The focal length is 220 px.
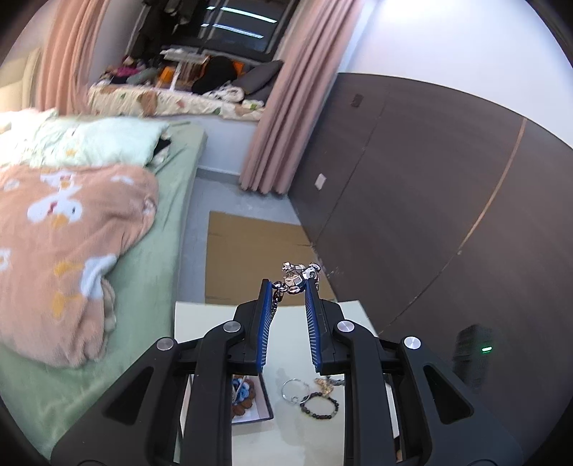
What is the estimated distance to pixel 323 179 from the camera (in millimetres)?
1460

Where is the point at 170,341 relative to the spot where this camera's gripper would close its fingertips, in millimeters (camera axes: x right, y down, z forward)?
(-41, 5, -68)

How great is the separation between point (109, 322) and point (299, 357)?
1.164ft

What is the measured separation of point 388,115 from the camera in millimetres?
949

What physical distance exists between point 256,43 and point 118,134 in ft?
7.027

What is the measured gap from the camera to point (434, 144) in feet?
2.317

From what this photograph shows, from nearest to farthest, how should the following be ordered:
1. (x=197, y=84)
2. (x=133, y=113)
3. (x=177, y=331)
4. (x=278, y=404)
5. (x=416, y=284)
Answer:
(x=278, y=404), (x=177, y=331), (x=416, y=284), (x=133, y=113), (x=197, y=84)

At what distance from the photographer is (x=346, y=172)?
1245mm

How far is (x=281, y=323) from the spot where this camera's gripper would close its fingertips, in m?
0.333

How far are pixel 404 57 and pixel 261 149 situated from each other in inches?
46.88

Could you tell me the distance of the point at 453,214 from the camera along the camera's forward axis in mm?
624

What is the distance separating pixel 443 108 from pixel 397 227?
576 millimetres

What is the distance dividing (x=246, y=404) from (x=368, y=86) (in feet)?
5.037

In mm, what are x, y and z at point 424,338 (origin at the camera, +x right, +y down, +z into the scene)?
(519, 409, 631)

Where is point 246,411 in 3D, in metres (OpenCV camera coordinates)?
(-0.061, 0.280, 0.249)

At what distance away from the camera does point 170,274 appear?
43.2cm

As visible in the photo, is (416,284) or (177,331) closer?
(177,331)

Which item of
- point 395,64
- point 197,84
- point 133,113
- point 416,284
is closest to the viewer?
point 416,284

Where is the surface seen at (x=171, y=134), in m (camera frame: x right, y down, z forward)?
(-0.654, -0.539, 1.047)

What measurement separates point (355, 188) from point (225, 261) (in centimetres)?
80.2

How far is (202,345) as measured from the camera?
0.065m

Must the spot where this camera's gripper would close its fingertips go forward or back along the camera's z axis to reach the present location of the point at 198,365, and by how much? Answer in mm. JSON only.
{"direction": "back", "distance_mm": 76}

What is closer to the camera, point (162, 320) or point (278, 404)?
point (278, 404)

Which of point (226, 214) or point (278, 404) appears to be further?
point (226, 214)

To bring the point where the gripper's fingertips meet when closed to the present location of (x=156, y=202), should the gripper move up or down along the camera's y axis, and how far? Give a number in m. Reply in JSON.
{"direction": "up", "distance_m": 0.113}

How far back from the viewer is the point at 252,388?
0.901 feet

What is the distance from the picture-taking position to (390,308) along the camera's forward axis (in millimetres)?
824
